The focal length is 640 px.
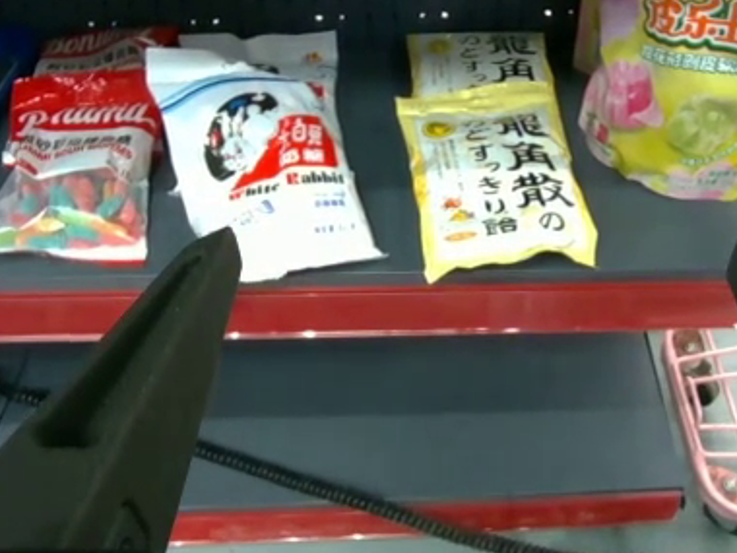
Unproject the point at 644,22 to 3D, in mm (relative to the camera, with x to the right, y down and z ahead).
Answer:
(193, -177, 423)

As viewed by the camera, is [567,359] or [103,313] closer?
[103,313]

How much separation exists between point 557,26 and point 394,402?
47.4cm

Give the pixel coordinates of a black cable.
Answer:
(404, 515)

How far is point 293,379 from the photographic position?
839 mm

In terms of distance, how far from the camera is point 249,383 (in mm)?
846

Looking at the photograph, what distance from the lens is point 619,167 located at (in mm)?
494

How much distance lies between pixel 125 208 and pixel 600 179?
1.200 ft

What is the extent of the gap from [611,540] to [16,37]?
2.793 feet

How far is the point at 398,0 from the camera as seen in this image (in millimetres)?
587

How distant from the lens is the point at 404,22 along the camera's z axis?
0.60m

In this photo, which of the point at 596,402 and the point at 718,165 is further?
the point at 596,402

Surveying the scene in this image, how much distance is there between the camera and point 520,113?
1.698ft

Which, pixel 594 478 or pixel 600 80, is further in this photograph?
pixel 594 478

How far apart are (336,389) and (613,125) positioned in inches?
19.32

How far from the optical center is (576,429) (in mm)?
751

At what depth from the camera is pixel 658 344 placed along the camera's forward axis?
822 millimetres

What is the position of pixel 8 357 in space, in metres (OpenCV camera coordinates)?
(-0.484, 0.111, 0.924)
